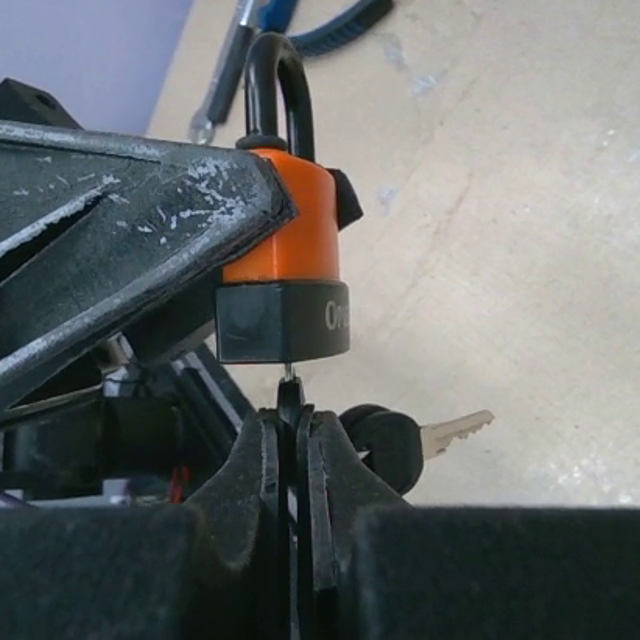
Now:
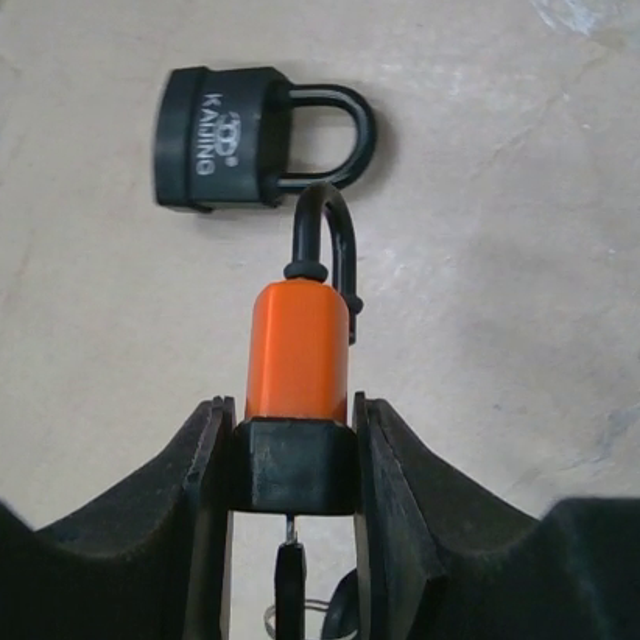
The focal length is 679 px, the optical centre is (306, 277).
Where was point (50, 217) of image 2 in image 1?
[494, 164]
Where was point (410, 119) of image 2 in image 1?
out of view
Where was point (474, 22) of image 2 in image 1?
out of view
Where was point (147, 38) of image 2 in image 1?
out of view
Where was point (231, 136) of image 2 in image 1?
out of view
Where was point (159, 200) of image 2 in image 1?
out of view
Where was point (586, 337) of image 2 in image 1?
out of view
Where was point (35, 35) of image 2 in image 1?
out of view
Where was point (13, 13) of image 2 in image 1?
out of view
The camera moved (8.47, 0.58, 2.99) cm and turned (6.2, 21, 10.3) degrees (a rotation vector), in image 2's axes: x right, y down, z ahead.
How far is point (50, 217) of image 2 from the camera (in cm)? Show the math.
Match in image 1: (494, 164)
Lens distortion: small
Without the rotation = (494, 164) rotated by (-6.2, -21, -10.3) degrees = (225, 233)
Shift in x = 225 - 50 = 175 px
Pixels from centre = 225 - 306 = -81 px
Depth = (focal length · move right - pixels from centre · move ahead) / shift = (679 · 8.47 - (-81) · 2.99) / 175 = (5751.13 - (-242.19)) / 175 = 5993.32 / 175 = 34.2 cm
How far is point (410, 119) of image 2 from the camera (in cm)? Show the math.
Match in image 1: out of view, so can't triangulate
Depth by eye ≈ 24.5 cm
